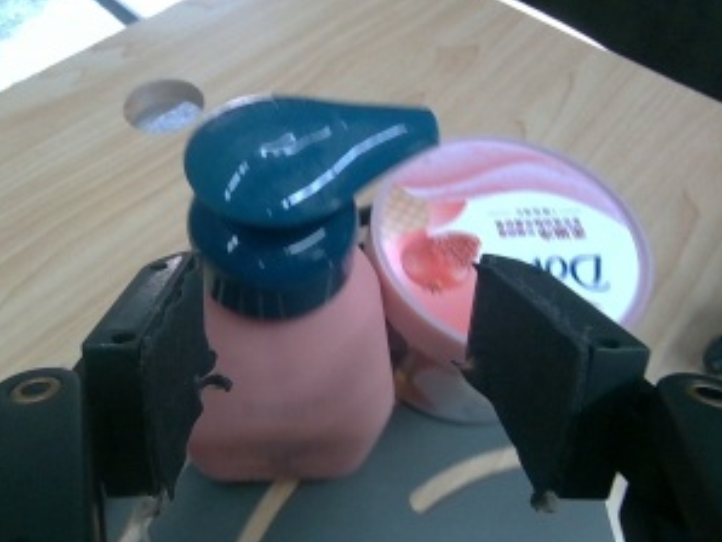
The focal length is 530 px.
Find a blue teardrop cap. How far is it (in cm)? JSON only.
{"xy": [284, 153], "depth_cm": 9.9}
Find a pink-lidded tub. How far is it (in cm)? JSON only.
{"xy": [485, 197], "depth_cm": 19.2}
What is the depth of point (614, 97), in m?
0.330
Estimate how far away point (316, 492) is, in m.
0.205
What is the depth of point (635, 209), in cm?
28.3
